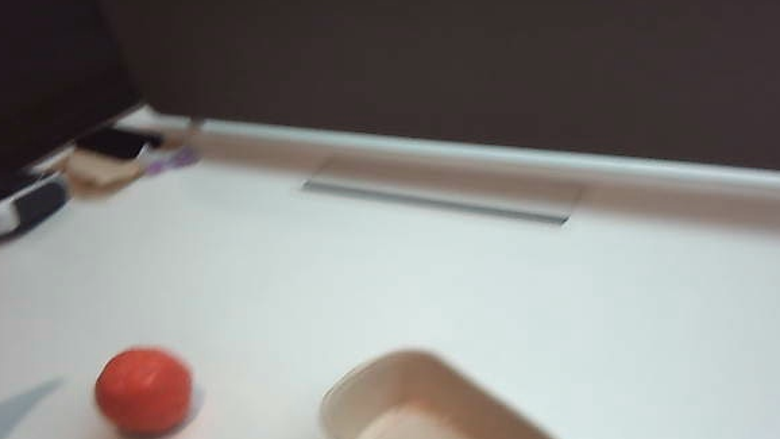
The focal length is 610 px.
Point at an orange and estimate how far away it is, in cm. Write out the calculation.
Position in the image: (145, 385)
Endpoints: (143, 349), (143, 434)
Apparent span = 434 - 349 = 85 px
Physical span: about 7.1 cm
Depth = focal length * physical span / apparent span = 610 * 7.1 / 85 = 51.0 cm
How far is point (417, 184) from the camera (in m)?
0.832
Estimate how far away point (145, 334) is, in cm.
64.8
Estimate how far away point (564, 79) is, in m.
0.726
